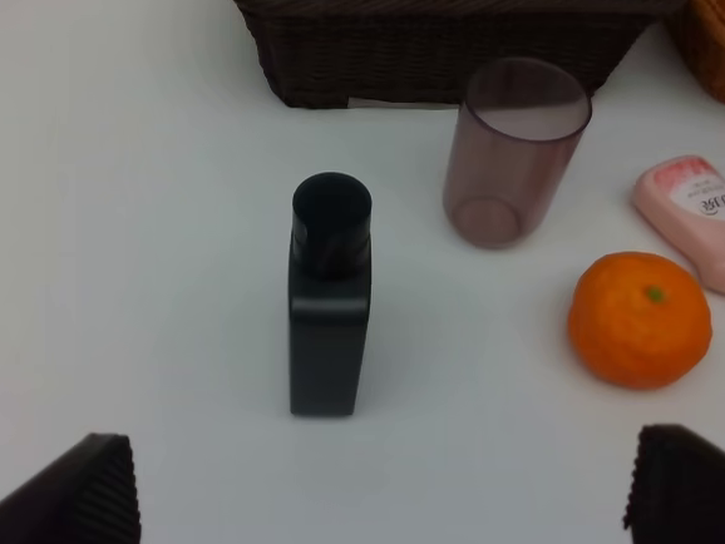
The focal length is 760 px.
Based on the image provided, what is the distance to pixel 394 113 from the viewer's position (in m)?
0.538

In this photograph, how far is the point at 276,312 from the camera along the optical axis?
1.421 feet

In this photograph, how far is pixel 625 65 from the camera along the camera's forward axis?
1.936 feet

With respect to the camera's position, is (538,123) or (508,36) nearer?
(538,123)

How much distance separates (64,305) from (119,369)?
5.3cm

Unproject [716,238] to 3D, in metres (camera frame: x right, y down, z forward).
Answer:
(0.206, -0.019, 0.446)

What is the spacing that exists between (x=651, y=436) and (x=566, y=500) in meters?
0.285

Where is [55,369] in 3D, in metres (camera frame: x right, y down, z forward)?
(-0.160, 0.051, 0.401)

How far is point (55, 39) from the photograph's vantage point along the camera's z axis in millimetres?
555

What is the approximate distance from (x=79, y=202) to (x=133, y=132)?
0.221 feet

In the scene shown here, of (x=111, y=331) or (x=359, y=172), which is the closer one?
(x=111, y=331)

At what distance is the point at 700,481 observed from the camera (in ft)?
0.333

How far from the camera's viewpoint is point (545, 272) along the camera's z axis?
466 mm

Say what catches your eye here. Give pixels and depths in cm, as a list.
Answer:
- dark basket (443, 38): 47.5 cm
- cup (517, 152): 38.6 cm
- pump bottle (329, 293): 29.7 cm

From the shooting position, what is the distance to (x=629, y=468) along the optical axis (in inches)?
15.48

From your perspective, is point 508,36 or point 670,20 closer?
point 508,36

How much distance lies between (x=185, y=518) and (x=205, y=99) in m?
0.292

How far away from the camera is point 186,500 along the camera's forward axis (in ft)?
1.198
